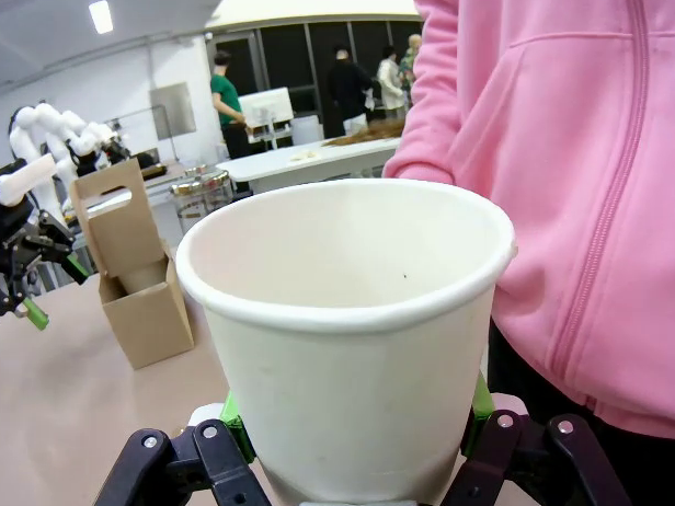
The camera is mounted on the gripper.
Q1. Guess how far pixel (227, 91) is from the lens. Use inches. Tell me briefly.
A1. Pixel (227, 91) sits 154.2 in from the camera.

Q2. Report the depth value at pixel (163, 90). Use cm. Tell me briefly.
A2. Pixel (163, 90) is at a depth of 535.5 cm.

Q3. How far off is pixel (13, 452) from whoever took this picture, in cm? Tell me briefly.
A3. The distance between the lens and pixel (13, 452) is 28.3 cm.

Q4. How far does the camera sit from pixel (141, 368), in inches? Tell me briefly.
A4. From the lens, pixel (141, 368) is about 16.5 in away.

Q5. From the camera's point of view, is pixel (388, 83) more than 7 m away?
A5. nope

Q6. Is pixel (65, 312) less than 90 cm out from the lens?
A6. yep

